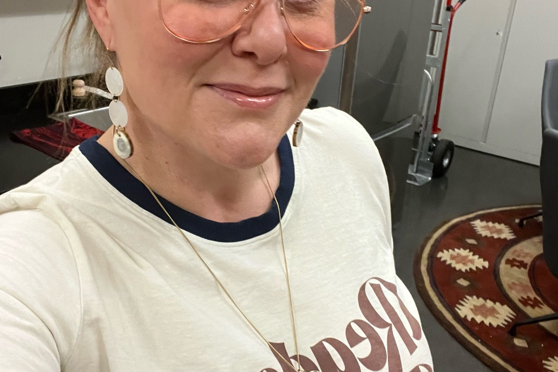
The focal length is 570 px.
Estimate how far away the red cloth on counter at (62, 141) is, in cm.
191.9
